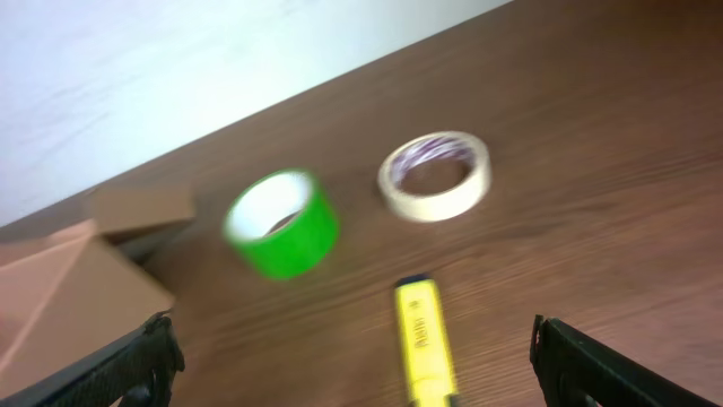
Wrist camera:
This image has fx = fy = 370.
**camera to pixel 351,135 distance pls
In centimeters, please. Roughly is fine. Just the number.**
45

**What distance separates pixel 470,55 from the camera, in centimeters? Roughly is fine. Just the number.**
49

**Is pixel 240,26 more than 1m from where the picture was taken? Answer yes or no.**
no

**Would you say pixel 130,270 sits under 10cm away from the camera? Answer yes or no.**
no

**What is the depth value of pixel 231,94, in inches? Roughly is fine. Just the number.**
23

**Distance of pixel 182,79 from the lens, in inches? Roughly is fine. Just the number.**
22

